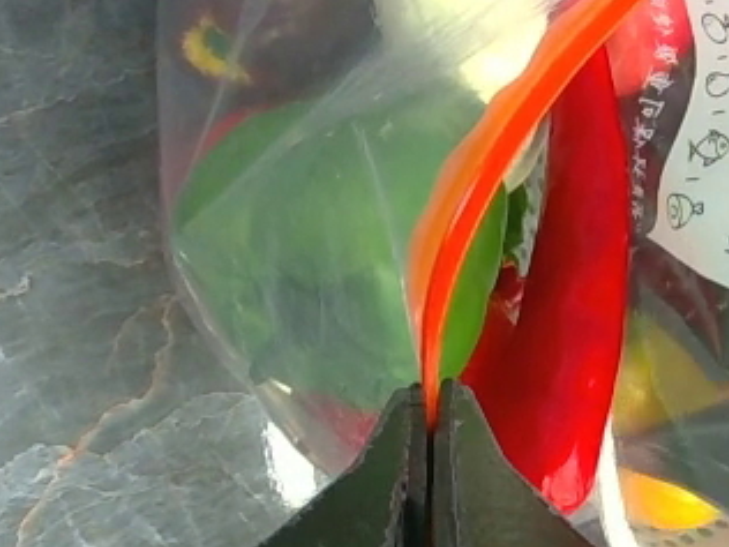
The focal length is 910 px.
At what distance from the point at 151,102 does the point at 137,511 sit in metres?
0.16

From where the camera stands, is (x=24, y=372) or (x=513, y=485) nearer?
(x=513, y=485)

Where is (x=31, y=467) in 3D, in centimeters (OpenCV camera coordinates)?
(-12.1, 7.1, 33.9)

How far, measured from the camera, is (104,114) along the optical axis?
325 millimetres

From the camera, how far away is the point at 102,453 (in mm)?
350

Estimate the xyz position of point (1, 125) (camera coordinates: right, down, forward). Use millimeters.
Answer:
(-120, -49, 312)

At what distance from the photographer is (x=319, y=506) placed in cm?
9.4

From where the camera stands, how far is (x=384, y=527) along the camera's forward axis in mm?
89

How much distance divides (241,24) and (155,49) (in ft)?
0.11

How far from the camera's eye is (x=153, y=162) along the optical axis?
1.103 ft

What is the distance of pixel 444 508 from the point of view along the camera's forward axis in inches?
3.87

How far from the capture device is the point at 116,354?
1.131ft

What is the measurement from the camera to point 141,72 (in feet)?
1.08

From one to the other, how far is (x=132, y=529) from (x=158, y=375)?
0.06 meters

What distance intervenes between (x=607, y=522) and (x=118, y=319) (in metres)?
0.21
